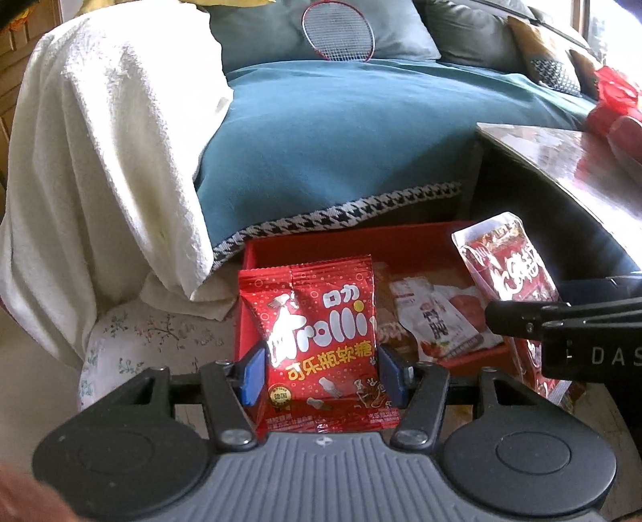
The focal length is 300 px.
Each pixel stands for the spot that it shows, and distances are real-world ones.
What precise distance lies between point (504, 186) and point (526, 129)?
0.407 ft

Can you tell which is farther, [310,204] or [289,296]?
[310,204]

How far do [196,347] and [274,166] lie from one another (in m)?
0.205

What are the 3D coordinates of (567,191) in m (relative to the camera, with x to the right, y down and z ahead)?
(0.250, -0.088, 0.217)

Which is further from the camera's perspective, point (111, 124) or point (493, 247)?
point (111, 124)

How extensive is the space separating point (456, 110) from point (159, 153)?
1.191 feet

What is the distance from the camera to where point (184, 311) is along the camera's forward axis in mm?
327

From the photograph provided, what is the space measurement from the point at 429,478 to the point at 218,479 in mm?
42

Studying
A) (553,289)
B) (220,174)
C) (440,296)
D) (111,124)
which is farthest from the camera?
(440,296)

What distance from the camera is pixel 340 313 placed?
0.513 feet

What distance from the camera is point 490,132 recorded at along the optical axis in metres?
0.297

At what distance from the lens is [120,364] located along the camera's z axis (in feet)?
0.895

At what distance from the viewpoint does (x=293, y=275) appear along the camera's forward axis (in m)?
0.162

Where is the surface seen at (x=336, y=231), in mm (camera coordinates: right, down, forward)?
(16, -52, 323)

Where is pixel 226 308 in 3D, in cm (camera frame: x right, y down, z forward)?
(-10.8, 3.5, 32.8)

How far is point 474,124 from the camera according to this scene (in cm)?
32.4

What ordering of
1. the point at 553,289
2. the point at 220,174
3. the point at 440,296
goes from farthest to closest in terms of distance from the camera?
the point at 440,296 → the point at 220,174 → the point at 553,289

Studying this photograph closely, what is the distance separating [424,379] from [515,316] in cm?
6.5

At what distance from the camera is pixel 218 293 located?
32.6 centimetres

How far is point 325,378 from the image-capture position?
0.140 m

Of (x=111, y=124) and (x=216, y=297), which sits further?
(x=216, y=297)

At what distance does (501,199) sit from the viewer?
0.335 m

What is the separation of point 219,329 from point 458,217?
1.234ft
